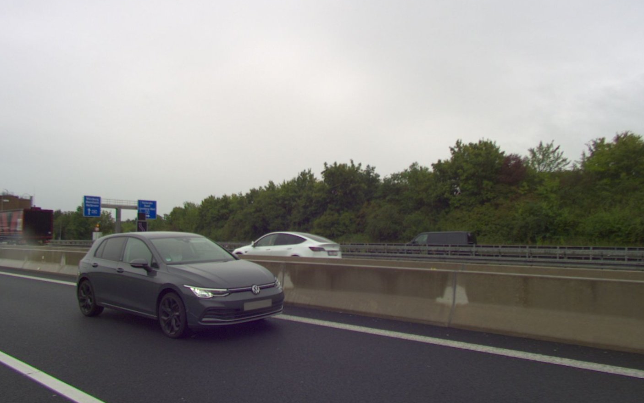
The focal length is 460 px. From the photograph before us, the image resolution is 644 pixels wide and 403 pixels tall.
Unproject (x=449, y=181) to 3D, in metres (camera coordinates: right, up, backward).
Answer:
(15.47, 2.38, -57.09)

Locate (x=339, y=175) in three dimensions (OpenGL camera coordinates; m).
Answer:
(2.36, 3.54, -64.46)

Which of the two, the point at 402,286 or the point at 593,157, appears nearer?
the point at 402,286

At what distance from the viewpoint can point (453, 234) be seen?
5022cm

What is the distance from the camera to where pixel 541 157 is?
48969 millimetres

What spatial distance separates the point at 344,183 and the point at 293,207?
1244 centimetres

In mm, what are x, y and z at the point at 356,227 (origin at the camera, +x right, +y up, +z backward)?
(4577, -3473, -61980)

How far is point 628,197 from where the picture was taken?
140 ft

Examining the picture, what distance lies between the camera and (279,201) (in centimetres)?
7612

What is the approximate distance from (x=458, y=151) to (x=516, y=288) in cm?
5155

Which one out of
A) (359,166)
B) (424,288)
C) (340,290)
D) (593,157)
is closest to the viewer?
(424,288)

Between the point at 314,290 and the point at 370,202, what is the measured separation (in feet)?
187

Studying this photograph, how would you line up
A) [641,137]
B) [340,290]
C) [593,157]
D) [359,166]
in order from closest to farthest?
[340,290] → [641,137] → [593,157] → [359,166]

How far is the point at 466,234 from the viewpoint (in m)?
48.9

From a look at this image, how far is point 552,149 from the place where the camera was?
4887 cm

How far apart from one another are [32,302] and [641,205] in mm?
45077

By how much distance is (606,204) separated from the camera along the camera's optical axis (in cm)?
4222

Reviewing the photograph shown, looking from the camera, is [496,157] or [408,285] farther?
[496,157]

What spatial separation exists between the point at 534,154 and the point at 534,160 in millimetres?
654

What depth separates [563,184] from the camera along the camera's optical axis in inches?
1844

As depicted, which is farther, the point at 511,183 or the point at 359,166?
the point at 359,166

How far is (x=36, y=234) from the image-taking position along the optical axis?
3929cm

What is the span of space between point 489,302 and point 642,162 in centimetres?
4562
